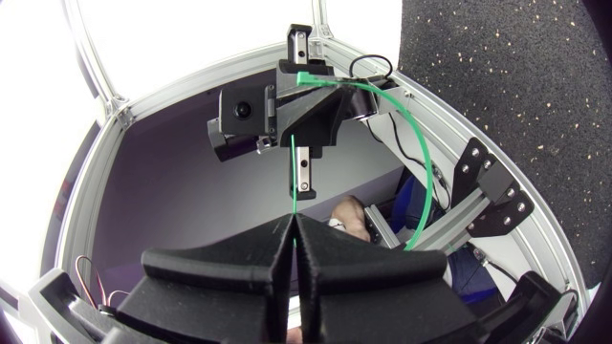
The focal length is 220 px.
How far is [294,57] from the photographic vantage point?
0.184 metres

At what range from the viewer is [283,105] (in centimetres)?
15.6

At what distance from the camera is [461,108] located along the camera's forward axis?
284 millimetres

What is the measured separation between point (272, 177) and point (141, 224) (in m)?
1.126

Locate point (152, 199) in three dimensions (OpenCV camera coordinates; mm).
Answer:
(-1144, 301, 1431)

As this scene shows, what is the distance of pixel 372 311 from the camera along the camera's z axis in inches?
1.29

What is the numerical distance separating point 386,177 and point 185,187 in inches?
60.96

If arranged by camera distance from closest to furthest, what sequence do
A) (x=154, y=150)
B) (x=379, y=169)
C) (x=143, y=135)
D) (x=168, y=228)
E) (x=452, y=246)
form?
(x=452, y=246) → (x=168, y=228) → (x=379, y=169) → (x=154, y=150) → (x=143, y=135)

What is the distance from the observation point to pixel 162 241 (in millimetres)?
1281

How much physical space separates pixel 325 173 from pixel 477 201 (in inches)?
53.44

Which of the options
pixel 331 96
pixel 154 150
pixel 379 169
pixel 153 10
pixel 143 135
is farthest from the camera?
pixel 143 135

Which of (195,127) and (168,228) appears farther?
(195,127)

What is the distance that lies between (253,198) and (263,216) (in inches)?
5.86

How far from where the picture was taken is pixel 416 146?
0.456m

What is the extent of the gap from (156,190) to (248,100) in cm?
170.1

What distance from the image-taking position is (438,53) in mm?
283

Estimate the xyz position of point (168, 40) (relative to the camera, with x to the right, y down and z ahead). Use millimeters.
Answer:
(-395, -372, 508)

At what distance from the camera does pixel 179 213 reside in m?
1.381

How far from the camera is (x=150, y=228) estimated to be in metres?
1.315

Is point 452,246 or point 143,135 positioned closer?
point 452,246

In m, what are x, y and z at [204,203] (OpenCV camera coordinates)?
(-0.660, 0.298, 1.428)

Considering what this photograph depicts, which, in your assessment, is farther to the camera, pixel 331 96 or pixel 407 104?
pixel 407 104

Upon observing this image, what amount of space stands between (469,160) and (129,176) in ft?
7.225
